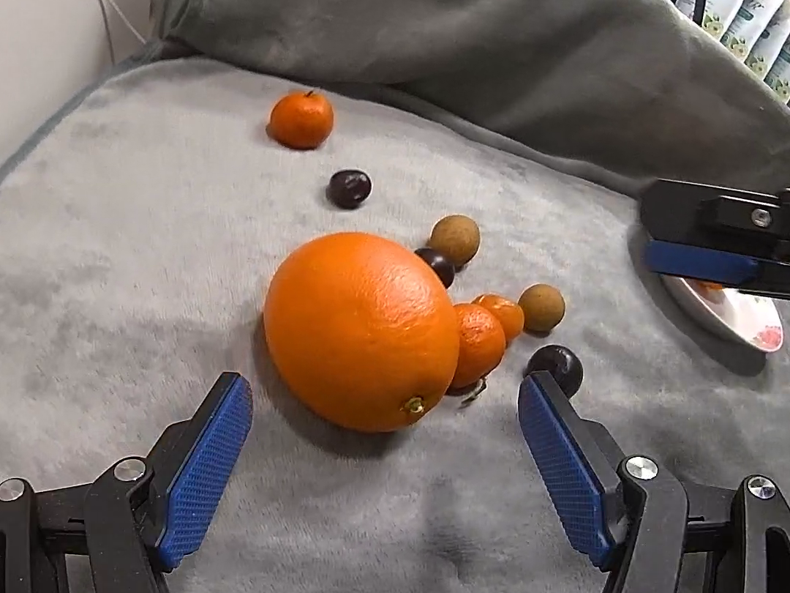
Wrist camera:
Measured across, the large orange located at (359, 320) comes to 2.4 inches.
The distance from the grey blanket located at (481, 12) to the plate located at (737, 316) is 13.4 inches.
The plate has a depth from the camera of 12.2 inches.
